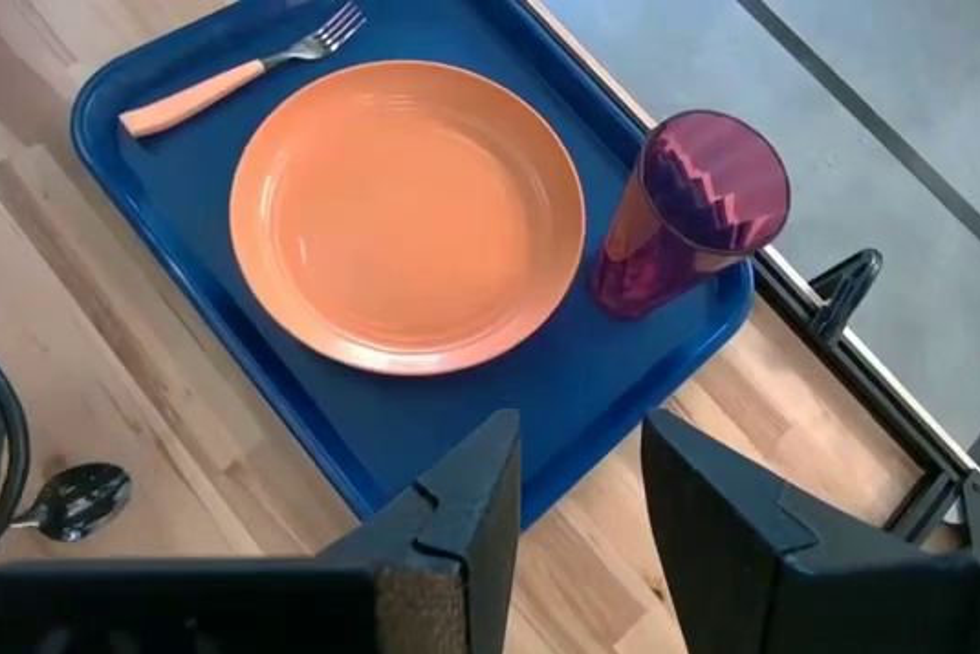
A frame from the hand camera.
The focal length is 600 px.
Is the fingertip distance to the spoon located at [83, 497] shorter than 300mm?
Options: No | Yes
No
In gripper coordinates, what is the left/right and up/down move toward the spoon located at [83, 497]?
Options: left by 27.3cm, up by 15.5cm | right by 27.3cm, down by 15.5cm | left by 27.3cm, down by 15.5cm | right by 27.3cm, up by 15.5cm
left by 27.3cm, down by 15.5cm
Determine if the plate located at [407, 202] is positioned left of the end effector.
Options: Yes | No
Yes
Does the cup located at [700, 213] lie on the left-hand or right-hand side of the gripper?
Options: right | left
right
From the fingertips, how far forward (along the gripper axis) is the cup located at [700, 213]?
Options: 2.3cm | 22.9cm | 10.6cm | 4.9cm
22.9cm
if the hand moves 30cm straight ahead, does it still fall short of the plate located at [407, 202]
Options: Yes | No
Yes
